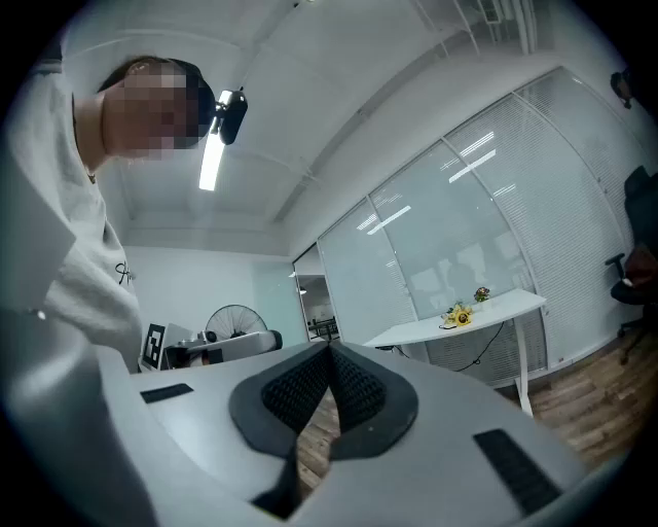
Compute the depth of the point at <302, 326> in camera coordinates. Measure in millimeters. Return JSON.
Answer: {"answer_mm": 2675}
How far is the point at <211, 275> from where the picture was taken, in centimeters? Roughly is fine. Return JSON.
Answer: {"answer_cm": 210}
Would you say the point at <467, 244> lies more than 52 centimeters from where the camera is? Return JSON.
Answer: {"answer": true}
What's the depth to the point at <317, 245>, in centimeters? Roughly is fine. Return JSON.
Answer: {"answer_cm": 251}
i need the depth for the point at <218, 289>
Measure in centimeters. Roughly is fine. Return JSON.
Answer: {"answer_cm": 209}
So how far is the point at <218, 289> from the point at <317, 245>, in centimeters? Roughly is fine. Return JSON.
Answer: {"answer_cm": 172}
